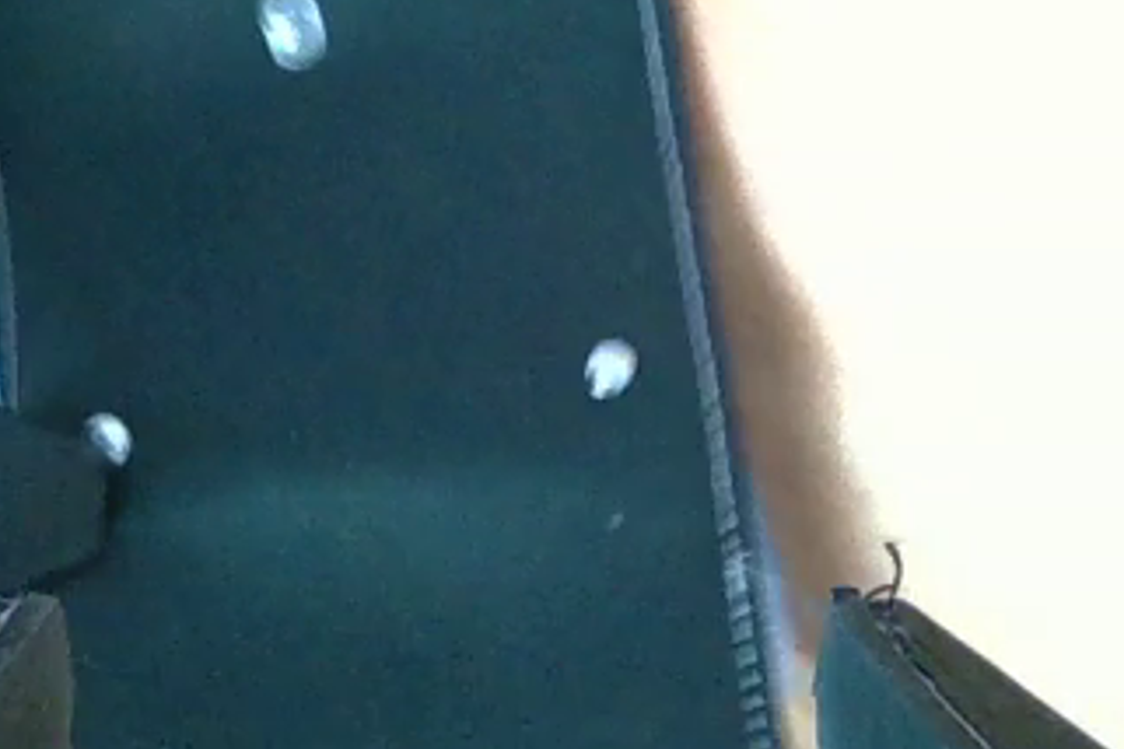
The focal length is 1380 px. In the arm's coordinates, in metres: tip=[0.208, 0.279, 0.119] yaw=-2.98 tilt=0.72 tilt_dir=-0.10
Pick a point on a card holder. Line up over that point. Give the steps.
Card holder: pixel (330, 113)
Where the gripper would land: (989, 280)
Gap right in the picture ≈ -0.085 m
Gap up in the picture ≈ 0.014 m
Picture right, in the arm's axes = (cos(yaw), sin(yaw)) = (cos(-2.98), sin(-2.98)) = (-0.987, -0.161)
Picture up, in the arm's axes = (-sin(yaw), cos(yaw)) = (0.161, -0.987)
Move = gap right × picture right + gap up × picture up = -0.085 × (-0.987, -0.161) + 0.014 × (0.161, -0.987) = (0.086, 0.000) m
Target = tip + move = (0.208, 0.279) + (0.086, 0.000) = (0.294, 0.279) m
Length of the move = √(0.086² + 0.000²) = 0.086 m
Already lined up (within 0.02 m)? 0.086 ≥ 0.02, so no
